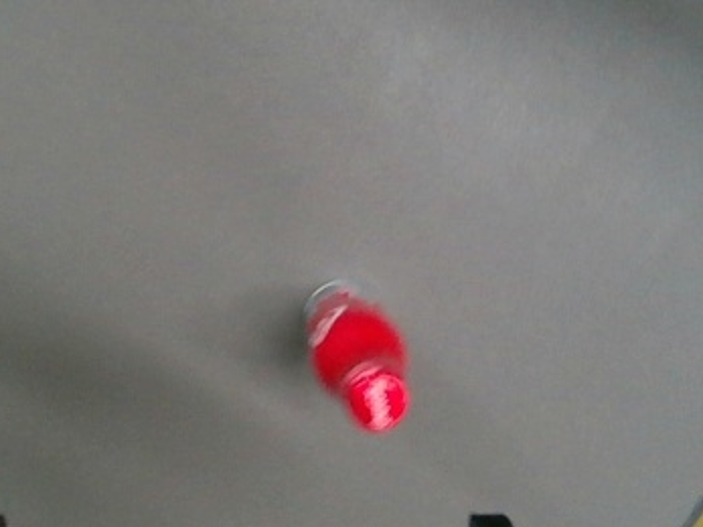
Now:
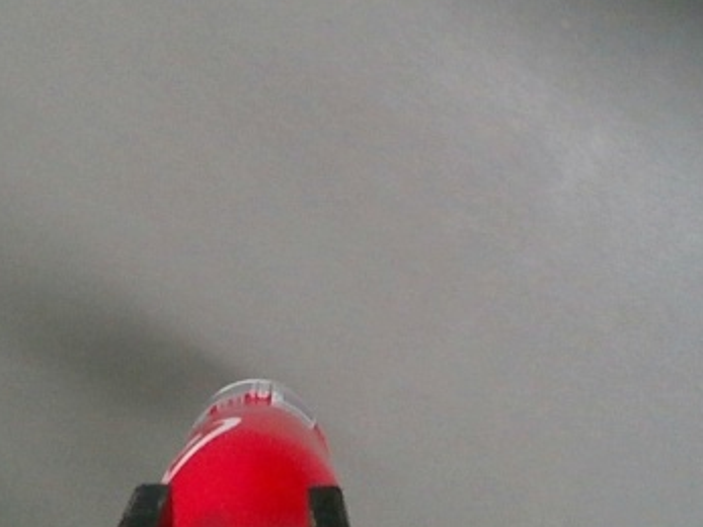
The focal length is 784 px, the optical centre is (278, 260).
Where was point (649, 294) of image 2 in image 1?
[474, 188]
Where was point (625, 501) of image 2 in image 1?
[462, 381]
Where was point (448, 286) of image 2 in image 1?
[290, 189]
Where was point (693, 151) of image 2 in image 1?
[508, 52]
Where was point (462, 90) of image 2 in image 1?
[293, 1]
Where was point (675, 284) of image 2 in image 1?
[497, 178]
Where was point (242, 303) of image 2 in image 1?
[94, 215]
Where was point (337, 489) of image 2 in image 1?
on the gripper
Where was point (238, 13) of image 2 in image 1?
out of view
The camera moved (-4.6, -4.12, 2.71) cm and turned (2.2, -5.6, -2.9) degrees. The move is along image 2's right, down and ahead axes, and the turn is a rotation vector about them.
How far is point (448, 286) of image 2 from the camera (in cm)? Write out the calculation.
In image 1: (290, 189)
Lens distortion: small
With the camera's turn undone = (290, 189) rotated by (-2.2, 5.6, 2.9) degrees = (370, 222)
Shift in x = 370 - 448 = -78 px
Pixels from centre = 370 - 278 = 92 px
Depth = (focal length × move right - pixels from centre × move ahead) / shift = (784 × (-4.6) - 92 × 2.71) / (-78) = (-3606.4 - 249.32) / (-78) = -3855.72 / (-78) = 49.4 cm
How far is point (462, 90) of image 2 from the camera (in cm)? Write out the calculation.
In image 1: (293, 1)
Lens distortion: small
With the camera's turn undone = (293, 1) rotated by (-2.2, 5.6, 2.9) degrees = (382, 35)
Shift in x = 382 - 462 = -80 px
Pixels from centre = 382 - 278 = 104 px
Depth = (focal length × move right - pixels from centre × move ahead) / shift = (784 × (-4.6) - 104 × 2.71) / (-80) = (-3606.4 - 281.84) / (-80) = -3888.24 / (-80) = 48.6 cm
